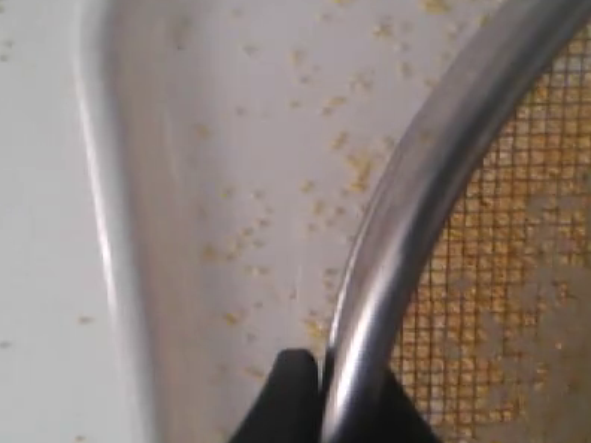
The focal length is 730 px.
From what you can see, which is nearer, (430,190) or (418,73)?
(430,190)

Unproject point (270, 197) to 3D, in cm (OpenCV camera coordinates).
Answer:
(-0.6, -0.6, 17.1)

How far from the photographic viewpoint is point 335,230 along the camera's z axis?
17.4cm

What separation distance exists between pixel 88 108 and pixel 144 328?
0.053 metres

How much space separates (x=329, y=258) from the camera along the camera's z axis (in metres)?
0.174

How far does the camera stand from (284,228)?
0.173 meters

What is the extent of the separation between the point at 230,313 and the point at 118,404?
0.035 metres

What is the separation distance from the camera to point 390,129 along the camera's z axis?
172 mm

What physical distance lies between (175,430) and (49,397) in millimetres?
30

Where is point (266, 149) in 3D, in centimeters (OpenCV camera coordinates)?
(-0.7, -1.7, 17.0)

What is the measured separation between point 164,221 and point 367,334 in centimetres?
9.3

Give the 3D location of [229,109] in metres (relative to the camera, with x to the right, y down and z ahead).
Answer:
(-0.015, -0.026, 0.167)

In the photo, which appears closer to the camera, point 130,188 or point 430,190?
point 430,190

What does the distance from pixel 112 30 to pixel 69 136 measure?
26 mm

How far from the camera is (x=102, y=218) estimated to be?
17.2 centimetres

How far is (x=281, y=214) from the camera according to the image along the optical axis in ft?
0.565

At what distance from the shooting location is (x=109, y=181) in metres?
0.171

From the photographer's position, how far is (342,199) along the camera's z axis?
173 mm

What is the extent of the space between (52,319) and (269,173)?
61mm

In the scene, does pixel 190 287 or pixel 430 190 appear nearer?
pixel 430 190

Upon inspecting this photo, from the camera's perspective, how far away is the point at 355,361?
0.089 m
